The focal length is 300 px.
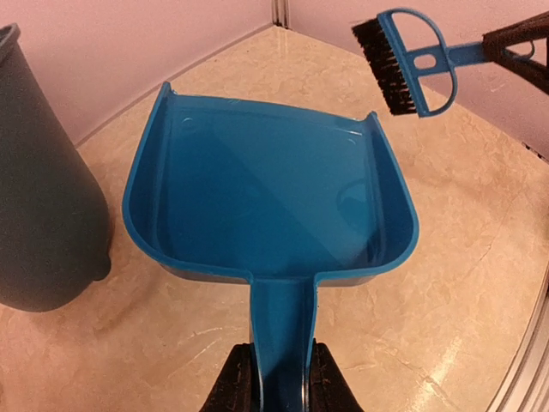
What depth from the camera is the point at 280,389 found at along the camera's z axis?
80 millimetres

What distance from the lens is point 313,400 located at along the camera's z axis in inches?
2.62

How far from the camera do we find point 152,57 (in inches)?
20.20

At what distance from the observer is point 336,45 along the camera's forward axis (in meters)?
0.651

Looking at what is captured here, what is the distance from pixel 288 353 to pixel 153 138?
0.340 ft

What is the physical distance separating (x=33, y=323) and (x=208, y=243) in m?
0.373

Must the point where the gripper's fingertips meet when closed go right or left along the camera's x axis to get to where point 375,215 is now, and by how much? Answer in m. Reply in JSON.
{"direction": "right", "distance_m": 0.046}

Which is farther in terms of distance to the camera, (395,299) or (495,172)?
(495,172)

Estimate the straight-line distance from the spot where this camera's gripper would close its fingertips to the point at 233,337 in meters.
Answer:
0.214

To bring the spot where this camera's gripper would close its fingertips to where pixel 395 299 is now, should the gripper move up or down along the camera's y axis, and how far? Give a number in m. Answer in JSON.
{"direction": "down", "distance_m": 0.048}

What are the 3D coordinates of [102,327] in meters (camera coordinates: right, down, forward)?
(-0.201, 0.140, 0.294)

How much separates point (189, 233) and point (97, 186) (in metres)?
0.273

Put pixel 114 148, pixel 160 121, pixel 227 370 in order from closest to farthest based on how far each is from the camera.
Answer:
pixel 227 370
pixel 160 121
pixel 114 148

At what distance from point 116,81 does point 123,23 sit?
0.365 ft

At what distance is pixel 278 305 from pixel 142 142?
0.084 metres

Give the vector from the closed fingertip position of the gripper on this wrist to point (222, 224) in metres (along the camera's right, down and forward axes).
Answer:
(-0.023, -0.043, 0.031)

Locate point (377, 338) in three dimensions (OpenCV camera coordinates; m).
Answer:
(0.103, 0.133, 0.274)

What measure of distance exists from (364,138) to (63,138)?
0.279 meters

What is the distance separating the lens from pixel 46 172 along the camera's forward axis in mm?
212

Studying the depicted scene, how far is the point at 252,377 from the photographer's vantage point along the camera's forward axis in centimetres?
8.2

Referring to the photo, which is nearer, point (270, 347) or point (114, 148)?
point (270, 347)

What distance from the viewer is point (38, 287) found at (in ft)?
0.758

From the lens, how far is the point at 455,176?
14.72 inches

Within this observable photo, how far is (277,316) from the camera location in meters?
0.091

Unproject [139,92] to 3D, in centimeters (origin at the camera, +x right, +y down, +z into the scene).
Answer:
(-27.3, -22.9, 53.9)

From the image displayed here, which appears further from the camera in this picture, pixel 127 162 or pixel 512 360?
pixel 127 162

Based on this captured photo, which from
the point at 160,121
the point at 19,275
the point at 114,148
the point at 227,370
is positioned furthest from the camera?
the point at 114,148
